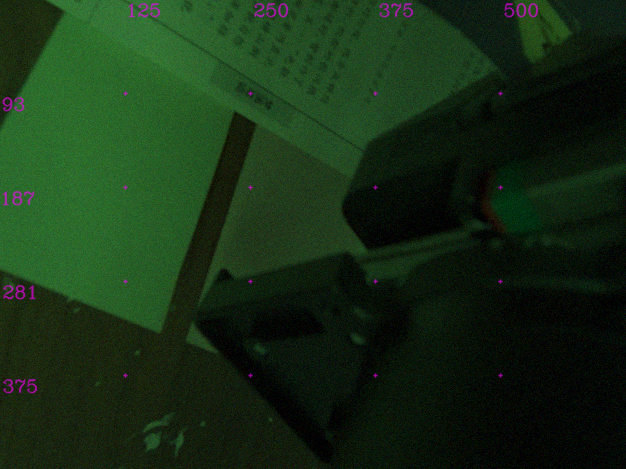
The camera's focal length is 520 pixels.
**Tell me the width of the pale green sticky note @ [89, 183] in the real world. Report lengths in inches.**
2.3

